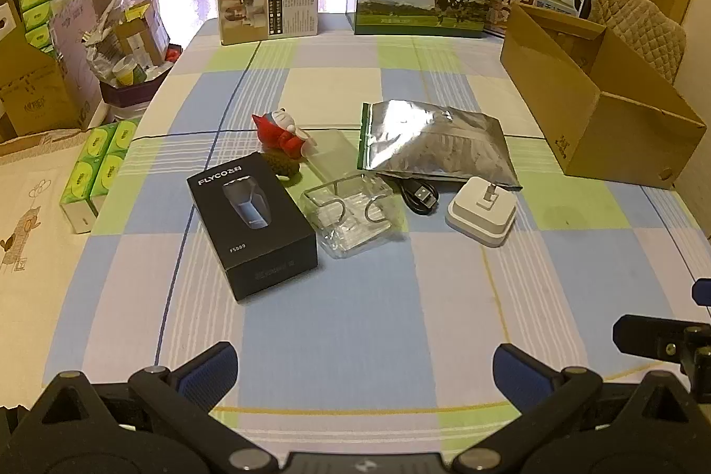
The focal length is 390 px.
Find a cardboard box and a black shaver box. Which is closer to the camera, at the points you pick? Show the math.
Cardboard box: pixel (612, 119), depth ≈ 39.0 cm
Black shaver box: pixel (261, 236), depth ≈ 31.0 cm
Depths: 31.0 < 39.0
Answer: black shaver box
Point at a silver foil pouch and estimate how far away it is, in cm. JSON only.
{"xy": [407, 139], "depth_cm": 38.8}
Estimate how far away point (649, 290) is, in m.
0.359
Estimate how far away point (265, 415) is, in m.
0.266
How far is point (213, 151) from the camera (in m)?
0.445
